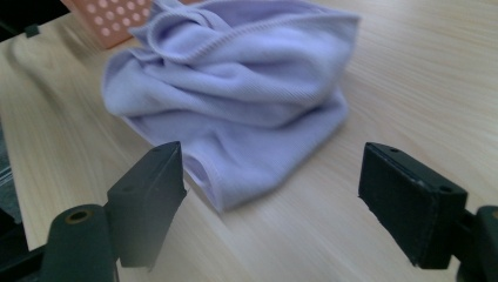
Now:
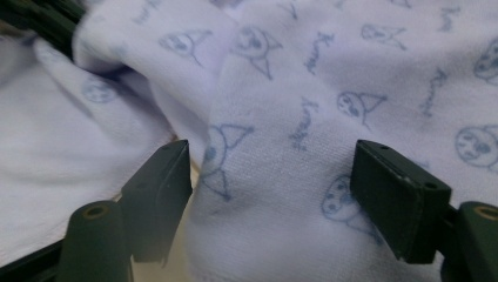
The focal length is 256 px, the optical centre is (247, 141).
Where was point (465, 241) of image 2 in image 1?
on the gripper
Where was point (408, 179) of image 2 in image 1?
on the gripper
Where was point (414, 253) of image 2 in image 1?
on the gripper
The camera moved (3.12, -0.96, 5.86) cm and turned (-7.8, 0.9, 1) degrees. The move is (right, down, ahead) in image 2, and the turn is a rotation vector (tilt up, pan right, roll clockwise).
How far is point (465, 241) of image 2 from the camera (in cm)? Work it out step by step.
In image 1: it moves with the camera, so can't triangulate
Depth by eye ≈ 6.0 cm
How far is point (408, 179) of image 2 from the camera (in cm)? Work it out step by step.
In image 1: it moves with the camera, so can't triangulate
Depth by eye ≈ 7.2 cm
